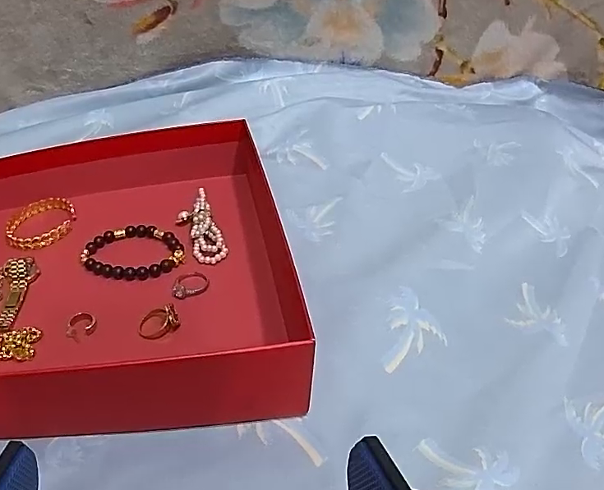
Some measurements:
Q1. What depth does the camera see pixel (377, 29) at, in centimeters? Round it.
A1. about 51 centimeters

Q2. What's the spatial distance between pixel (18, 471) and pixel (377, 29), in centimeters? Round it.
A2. about 53 centimeters

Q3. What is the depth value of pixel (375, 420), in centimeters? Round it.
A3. about 23 centimeters

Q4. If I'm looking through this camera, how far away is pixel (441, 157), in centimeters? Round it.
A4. about 41 centimeters

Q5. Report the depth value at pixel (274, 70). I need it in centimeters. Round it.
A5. about 51 centimeters

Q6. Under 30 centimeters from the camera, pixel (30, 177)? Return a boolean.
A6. false

